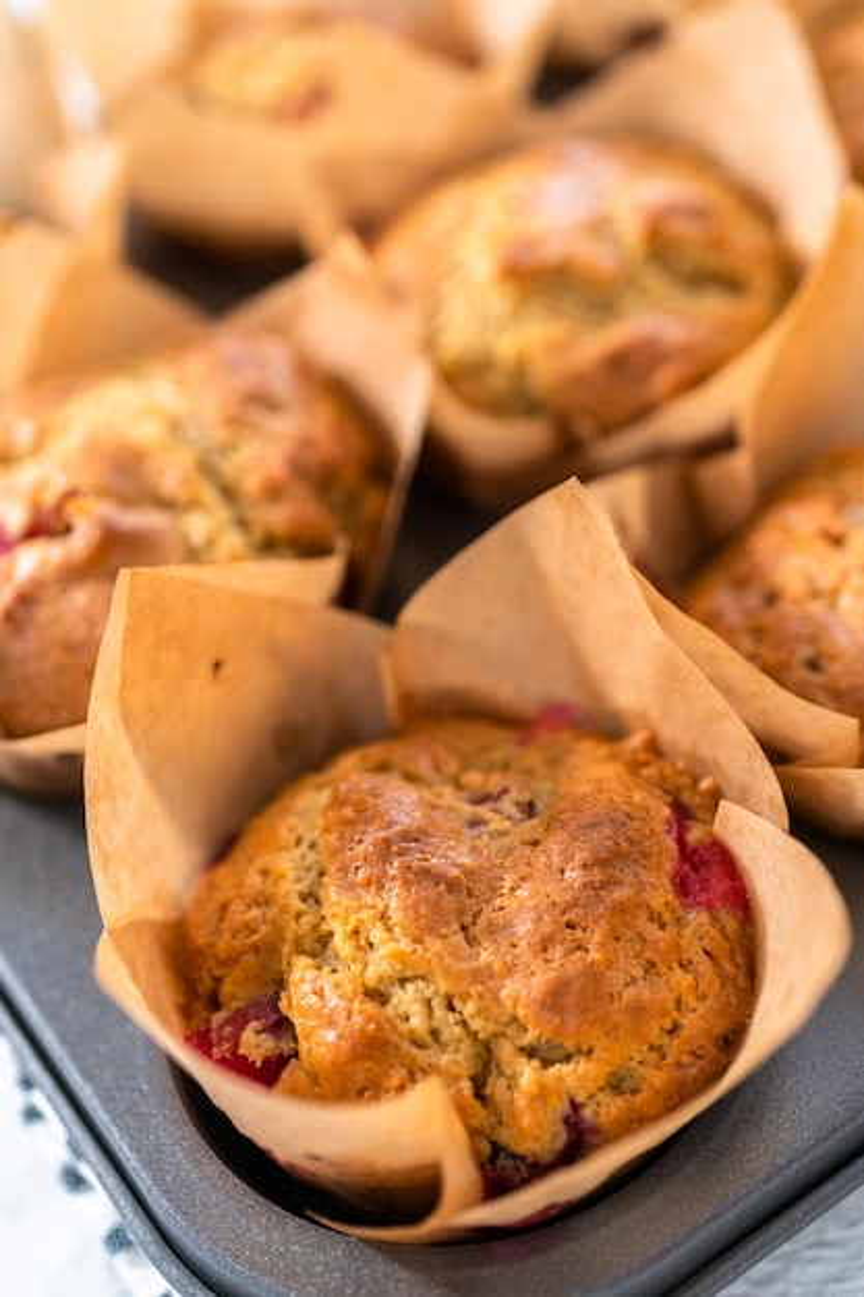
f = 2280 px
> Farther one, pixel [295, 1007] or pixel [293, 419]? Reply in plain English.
Pixel [293, 419] is deeper.
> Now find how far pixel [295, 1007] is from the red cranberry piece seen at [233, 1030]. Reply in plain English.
Roughly 0.9 cm.
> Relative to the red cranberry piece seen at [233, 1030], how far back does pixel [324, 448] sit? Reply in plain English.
6.8 cm farther.
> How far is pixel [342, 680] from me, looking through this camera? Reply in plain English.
That's 31.2 cm.
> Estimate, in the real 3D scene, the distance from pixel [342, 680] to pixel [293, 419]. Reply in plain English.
About 5.2 cm.
